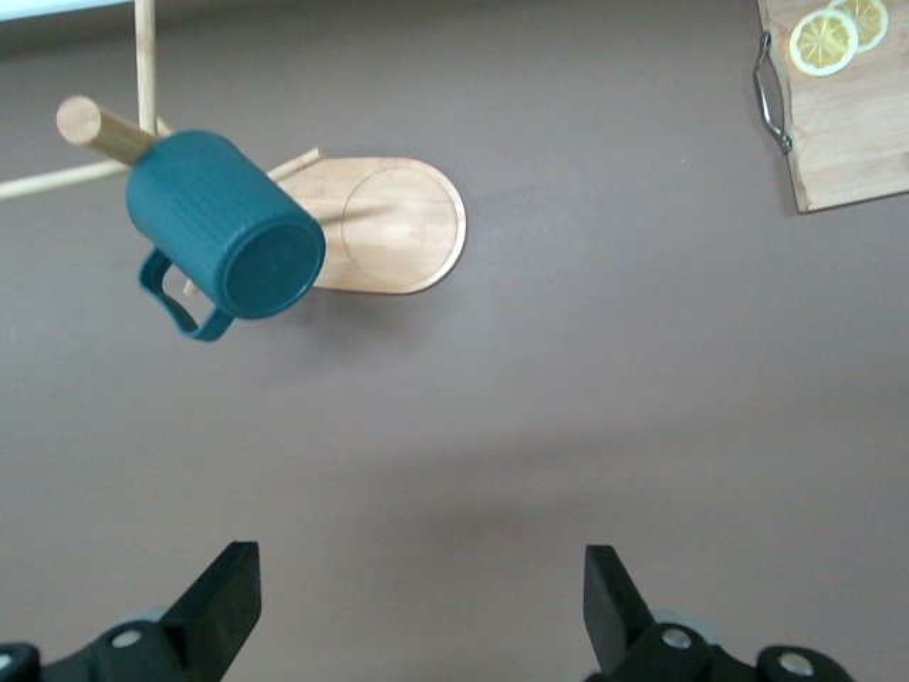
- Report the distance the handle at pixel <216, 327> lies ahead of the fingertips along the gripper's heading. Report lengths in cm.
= 23
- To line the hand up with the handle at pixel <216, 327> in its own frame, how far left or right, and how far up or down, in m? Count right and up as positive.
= [-0.16, 0.06]
